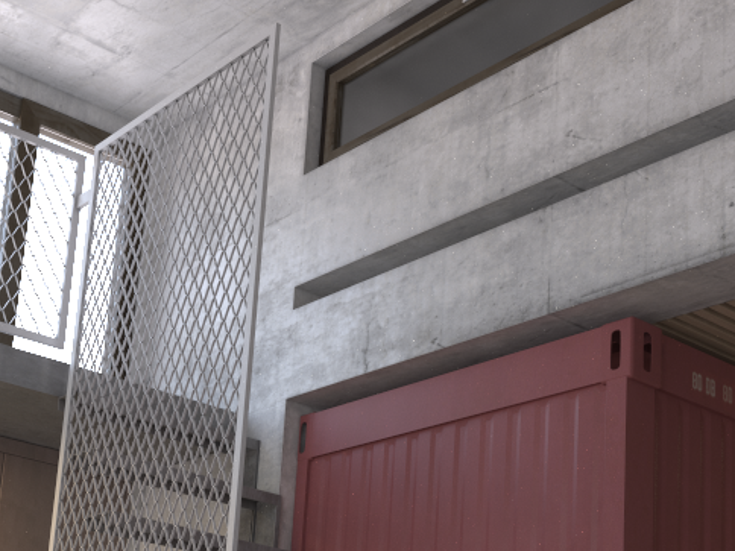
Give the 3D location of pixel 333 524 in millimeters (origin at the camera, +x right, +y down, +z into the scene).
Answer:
(-148, 1094, 5814)

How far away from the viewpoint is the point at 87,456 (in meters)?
5.42

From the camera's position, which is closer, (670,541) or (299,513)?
(670,541)

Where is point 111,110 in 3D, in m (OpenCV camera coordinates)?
(-1.43, -0.90, 7.64)

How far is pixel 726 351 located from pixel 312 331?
6.14ft

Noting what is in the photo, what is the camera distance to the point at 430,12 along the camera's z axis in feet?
20.9

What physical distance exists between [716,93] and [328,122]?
2.38 m

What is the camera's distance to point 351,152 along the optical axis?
6.37 metres

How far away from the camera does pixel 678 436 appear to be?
4.95m

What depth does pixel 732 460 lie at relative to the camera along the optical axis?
203 inches

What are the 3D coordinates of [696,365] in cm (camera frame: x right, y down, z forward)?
(123, 34, 509)

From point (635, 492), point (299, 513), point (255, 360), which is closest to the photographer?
point (635, 492)

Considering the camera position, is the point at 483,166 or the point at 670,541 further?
the point at 483,166

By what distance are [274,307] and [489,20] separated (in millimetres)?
1624

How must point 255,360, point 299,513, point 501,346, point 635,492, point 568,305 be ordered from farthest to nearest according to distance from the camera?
point 255,360 → point 299,513 → point 501,346 → point 568,305 → point 635,492

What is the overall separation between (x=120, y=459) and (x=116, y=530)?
291mm

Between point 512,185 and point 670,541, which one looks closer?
point 670,541

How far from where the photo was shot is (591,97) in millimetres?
5243

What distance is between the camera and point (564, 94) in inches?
211

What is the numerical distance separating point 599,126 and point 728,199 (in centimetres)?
73

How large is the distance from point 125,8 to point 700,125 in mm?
3094

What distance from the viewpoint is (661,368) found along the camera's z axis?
4.91 m

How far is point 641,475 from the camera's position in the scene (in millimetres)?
4709
